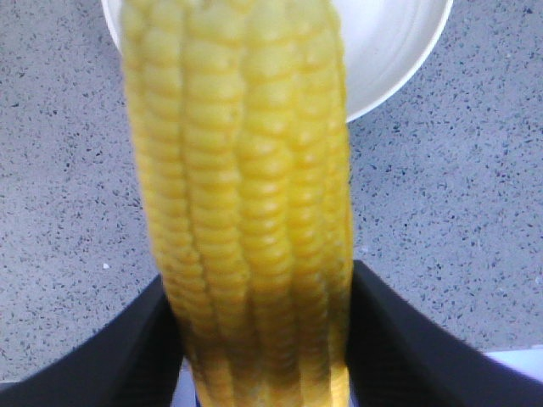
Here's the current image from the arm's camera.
Depth estimate for the corn cob at (242, 196), please. (in centimetres) 7.9
From the corn cob at (242, 196), how far is the point at (277, 20)? (in centimetres) 3.1
what depth is the point at (277, 20) at
(in centimetres) 7.0
Say how far the point at (492, 140) is from the point at (478, 51). (in centimetres) 5.2
Looking at this photo, what's the depth of the point at (176, 232)? (in centimetres) 8.4
How far away from the viewer does the point at (492, 140) sit? (in centimetres) 24.0
Determine whether the point at (478, 51) is positioned farther from the camera than the point at (429, 368). True or false? True.
Depth reading at the point at (44, 115)? (in centimetres) 26.6
